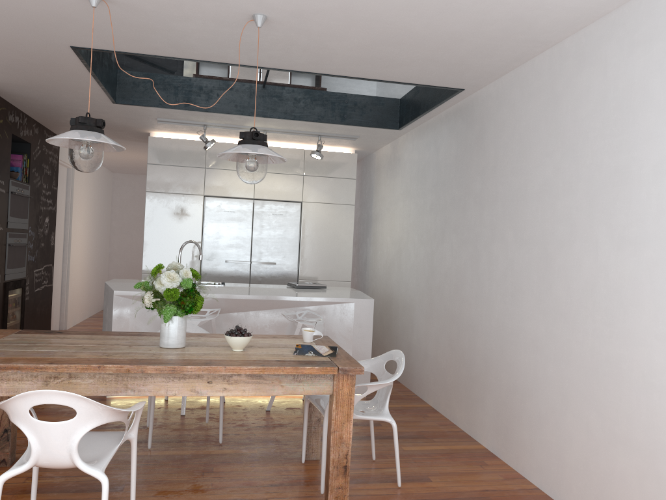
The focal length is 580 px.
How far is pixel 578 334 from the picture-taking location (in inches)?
116

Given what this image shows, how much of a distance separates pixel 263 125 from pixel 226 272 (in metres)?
1.76

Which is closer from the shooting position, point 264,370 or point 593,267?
point 264,370

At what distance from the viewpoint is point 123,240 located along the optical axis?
424 inches

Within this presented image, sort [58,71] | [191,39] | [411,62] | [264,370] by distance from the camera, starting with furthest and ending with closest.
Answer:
[58,71] → [411,62] → [191,39] → [264,370]

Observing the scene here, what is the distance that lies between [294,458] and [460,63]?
105 inches

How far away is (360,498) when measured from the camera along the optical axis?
2.99 m

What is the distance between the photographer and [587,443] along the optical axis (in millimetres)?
2838

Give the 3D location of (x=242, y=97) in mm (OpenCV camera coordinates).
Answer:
(-846, -1433, 5418)

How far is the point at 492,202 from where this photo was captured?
3956mm

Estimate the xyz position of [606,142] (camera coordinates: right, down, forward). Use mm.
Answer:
(1332, -524, 2808)

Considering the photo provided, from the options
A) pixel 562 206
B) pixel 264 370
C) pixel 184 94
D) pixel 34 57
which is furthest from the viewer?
pixel 184 94

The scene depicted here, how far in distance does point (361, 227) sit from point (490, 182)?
3.66 metres

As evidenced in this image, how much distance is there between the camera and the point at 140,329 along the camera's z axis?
463cm

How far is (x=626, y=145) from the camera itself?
2667 mm

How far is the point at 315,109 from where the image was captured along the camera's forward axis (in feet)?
18.2

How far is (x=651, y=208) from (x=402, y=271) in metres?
3.40

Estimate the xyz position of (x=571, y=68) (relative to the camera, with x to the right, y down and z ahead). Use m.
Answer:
(1.29, -0.98, 3.13)

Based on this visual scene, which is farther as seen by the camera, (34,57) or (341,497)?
(34,57)

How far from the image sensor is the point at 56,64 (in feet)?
13.5

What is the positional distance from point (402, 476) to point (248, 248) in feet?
12.7

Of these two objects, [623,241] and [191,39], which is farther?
[191,39]

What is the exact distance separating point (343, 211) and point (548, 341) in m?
3.93
